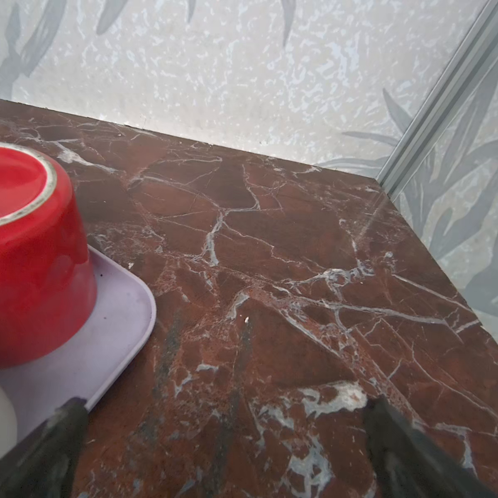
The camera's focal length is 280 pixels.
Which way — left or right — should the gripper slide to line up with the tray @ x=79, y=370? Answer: left
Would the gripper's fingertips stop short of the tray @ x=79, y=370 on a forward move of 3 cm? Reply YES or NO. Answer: YES.
